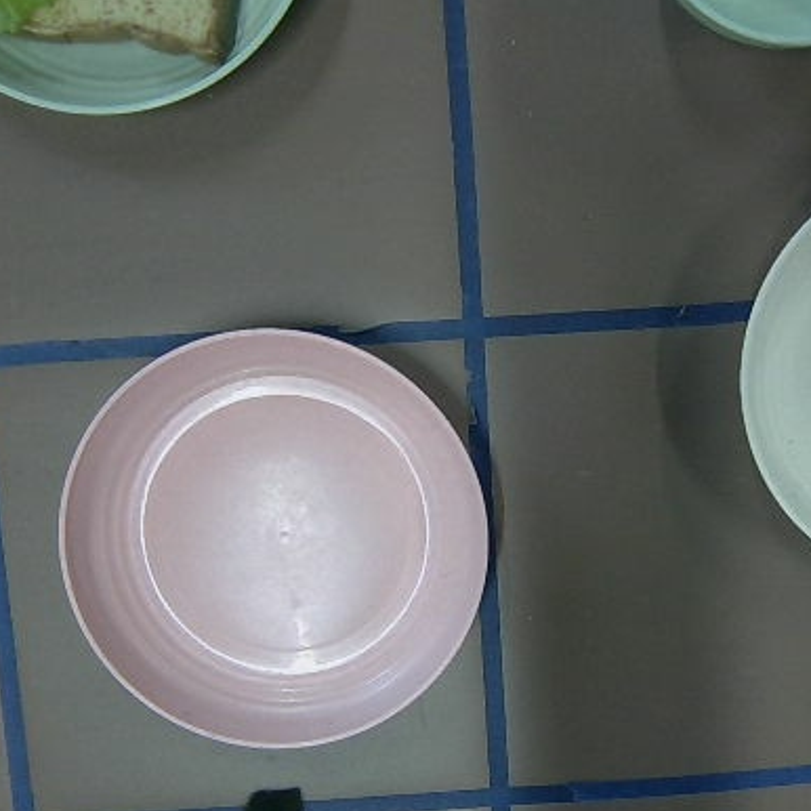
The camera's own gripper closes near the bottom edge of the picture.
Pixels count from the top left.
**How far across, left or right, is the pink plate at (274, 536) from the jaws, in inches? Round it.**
5 inches left, more or less.

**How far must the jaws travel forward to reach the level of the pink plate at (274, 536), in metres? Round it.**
Approximately 0.33 metres.

